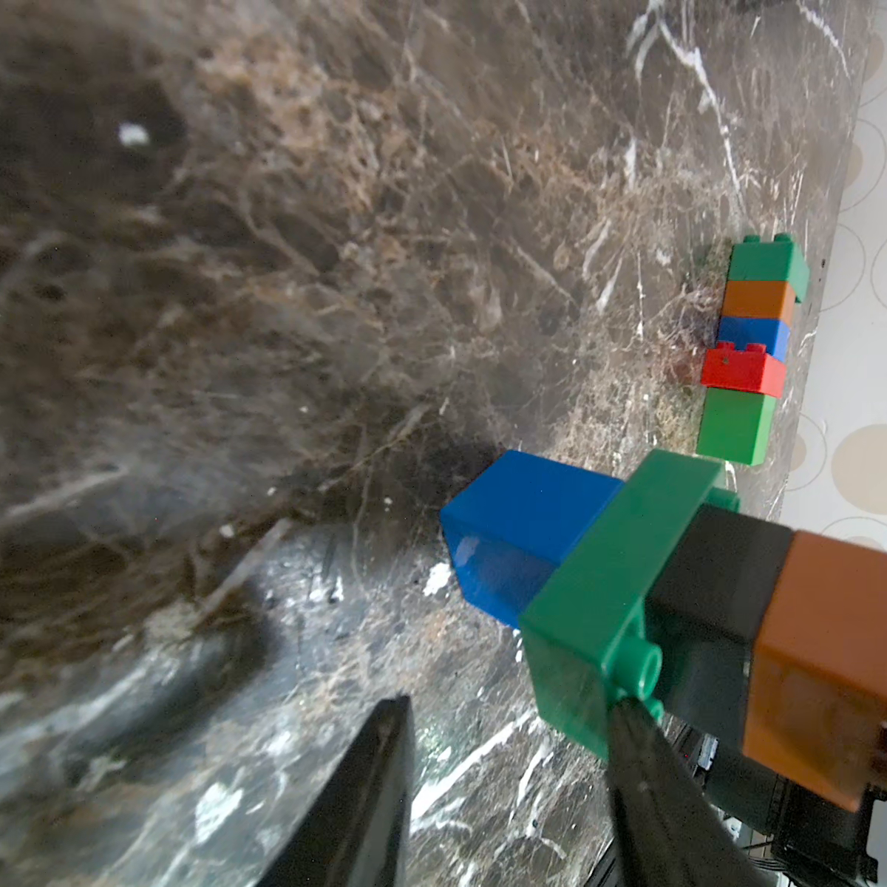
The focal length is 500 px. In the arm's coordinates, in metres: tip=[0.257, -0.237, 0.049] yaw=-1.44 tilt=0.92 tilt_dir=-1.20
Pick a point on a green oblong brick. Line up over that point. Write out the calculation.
Green oblong brick: pixel (588, 648)
Going straight down, the gripper lands at: (370, 636)
Offset right in the picture ≈ 0.009 m
Offset up in the picture ≈ 0.017 m, after correcting for the viewing angle (in raw pixels, the point is below the landing spot)
Picture right, in the arm's axes = (cos(yaw), sin(yaw)) = (cos(-1.44), sin(-1.44)) = (0.130, -0.991)
Picture up, in the arm's axes = (-sin(yaw), cos(yaw)) = (0.991, 0.130)
Move = offset right · picture right + offset up · picture up = 0.009 · (0.130, -0.991) + 0.017 · (0.991, 0.130) = (0.018, -0.007) m
New position = tip + move = (0.257, -0.237) + (0.018, -0.007) = (0.275, -0.244) m
Distance to move = √(0.018² + (-0.007)²) = 0.019 m
Lined up before moving (within 0.02 m)? 0.019 < 0.02, so yes
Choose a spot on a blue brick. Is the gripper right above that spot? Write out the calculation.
Blue brick: pixel (524, 512)
Going straight down, the gripper lands at: (370, 636)
Offset right in the picture ≈ 0.033 m
Offset up in the picture ≈ 0.025 m
Picture right, in the arm's axes = (cos(yaw), sin(yaw)) = (cos(-1.44), sin(-1.44)) = (0.130, -0.991)
Picture up, in the arm's axes = (-sin(yaw), cos(yaw)) = (0.991, 0.130)
Move = offset right · picture right + offset up · picture up = 0.033 · (0.130, -0.991) + 0.025 · (0.991, 0.130) = (0.029, -0.029) m
New position = tip + move = (0.257, -0.237) + (0.029, -0.029) = (0.286, -0.266) m
Distance to move = √(0.029² + (-0.029)²) = 0.041 m
Lined up (within 0.02 m)? 0.041 ≥ 0.02, so no
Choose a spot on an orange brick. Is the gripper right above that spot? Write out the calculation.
Orange brick: pixel (760, 300)
Going straight down, the gripper lands at: (370, 636)
Offset right in the picture ≈ 0.254 m
Offset up in the picture ≈ 0.070 m
Picture right, in the arm's axes = (cos(yaw), sin(yaw)) = (cos(-1.44), sin(-1.44)) = (0.130, -0.991)
Picture up, in the arm's axes = (-sin(yaw), cos(yaw)) = (0.991, 0.130)
Move = offset right · picture right + offset up · picture up = 0.254 · (0.130, -0.991) + 0.070 · (0.991, 0.130) = (0.102, -0.243) m
New position = tip + move = (0.257, -0.237) + (0.102, -0.243) = (0.359, -0.480) m
Distance to move = √(0.102² + (-0.243)²) = 0.264 m
Lined up (within 0.02 m)? 0.264 ≥ 0.02, so no
